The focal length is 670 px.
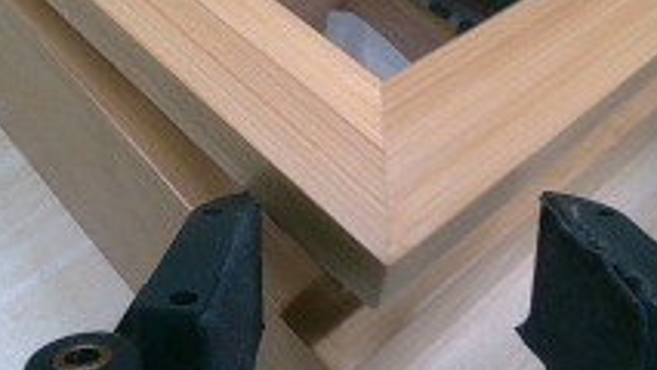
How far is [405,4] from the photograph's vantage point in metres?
0.167

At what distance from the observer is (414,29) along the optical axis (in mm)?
168

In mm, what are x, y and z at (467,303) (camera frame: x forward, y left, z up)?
(184, -39, -33)

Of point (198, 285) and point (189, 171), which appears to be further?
point (189, 171)

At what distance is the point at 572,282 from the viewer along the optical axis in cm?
8.8

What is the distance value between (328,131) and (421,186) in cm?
1.4

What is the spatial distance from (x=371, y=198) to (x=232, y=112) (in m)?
0.022

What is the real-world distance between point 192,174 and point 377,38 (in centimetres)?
8.4

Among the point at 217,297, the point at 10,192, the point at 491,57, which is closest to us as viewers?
the point at 217,297

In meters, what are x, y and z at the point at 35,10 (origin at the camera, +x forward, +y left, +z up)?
(0.136, 0.058, 0.035)

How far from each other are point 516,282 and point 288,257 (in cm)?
13.0

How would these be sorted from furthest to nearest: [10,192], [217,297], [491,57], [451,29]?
[10,192] → [451,29] → [491,57] → [217,297]

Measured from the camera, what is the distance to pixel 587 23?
10.4 centimetres

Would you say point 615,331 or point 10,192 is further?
point 10,192

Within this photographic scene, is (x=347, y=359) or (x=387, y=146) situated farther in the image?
(x=347, y=359)

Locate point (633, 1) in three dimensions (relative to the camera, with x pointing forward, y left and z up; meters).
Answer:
(0.111, -0.051, 0.031)

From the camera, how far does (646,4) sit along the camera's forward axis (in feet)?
0.364

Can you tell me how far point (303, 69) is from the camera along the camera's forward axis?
92 mm

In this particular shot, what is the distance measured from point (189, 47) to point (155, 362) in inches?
1.73

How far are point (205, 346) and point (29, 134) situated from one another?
142mm

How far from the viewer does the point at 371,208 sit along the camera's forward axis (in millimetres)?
80

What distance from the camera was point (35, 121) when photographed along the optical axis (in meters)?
0.177

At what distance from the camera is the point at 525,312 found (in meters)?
0.208
